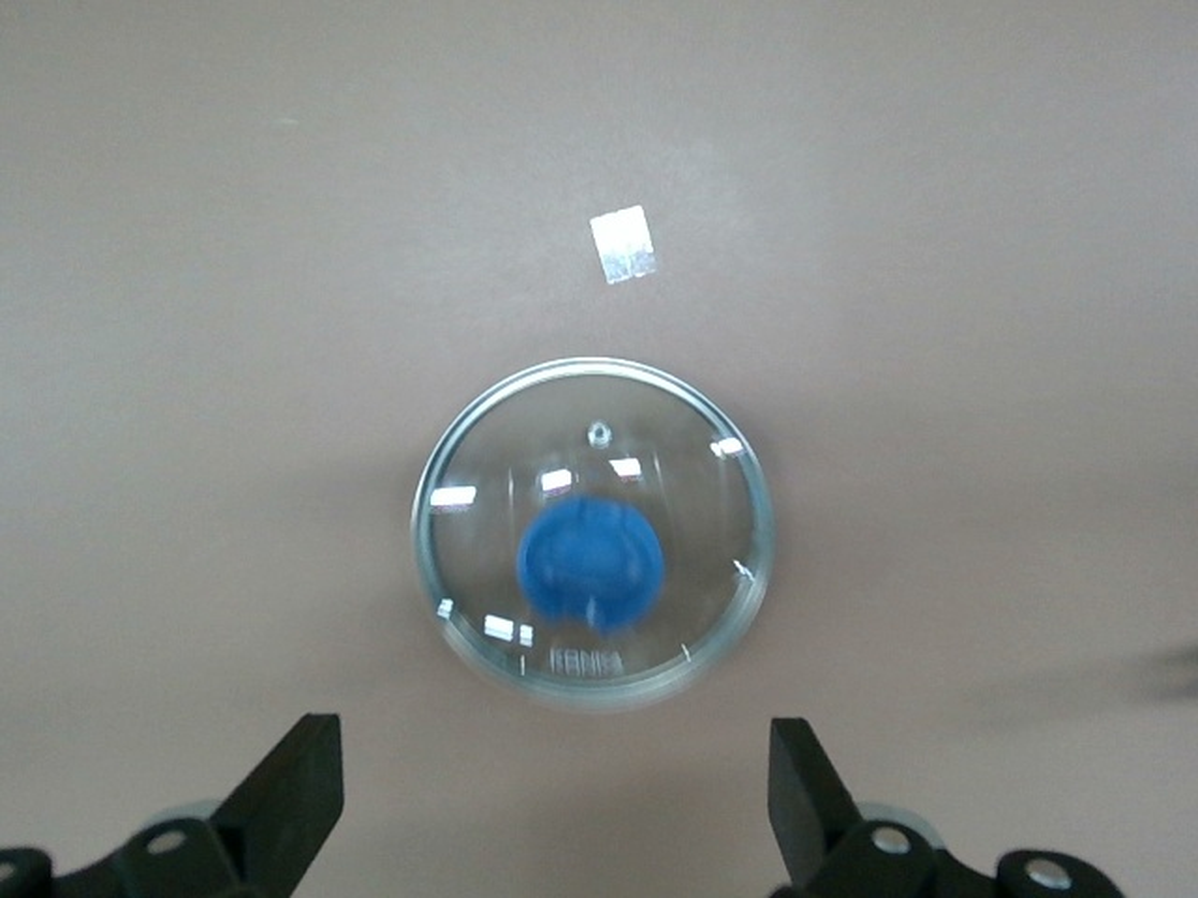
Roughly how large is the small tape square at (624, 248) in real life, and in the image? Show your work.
Physical size: about 3.0 cm
Edge pixels: (615, 213), (633, 277)
Size in the image = sqrt((633 - 615)^2 + (277 - 213)^2) = 66 px
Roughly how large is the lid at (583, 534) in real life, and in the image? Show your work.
Physical size: about 17.5 cm
Edge pixels: (414, 534), (772, 534)
Size in the image = 772 - 414 = 358 px
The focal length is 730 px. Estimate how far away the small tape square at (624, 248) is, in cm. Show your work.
Distance from the camera = focal length * physical size / size in the image = 730 * 3.0 / 66 = 33.2 cm
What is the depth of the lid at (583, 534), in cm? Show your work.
Distance from the camera = focal length * physical size / size in the image = 730 * 17.5 / 358 = 35.7 cm
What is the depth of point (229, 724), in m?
0.373
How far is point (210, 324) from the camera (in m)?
0.335
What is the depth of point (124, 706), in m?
0.370
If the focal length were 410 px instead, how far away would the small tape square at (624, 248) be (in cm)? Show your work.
Distance from the camera = focal length * physical size / size in the image = 410 * 3.0 / 66 = 18.6 cm
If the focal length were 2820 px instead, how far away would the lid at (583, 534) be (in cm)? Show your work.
Distance from the camera = focal length * physical size / size in the image = 2820 * 17.5 / 358 = 137.8 cm
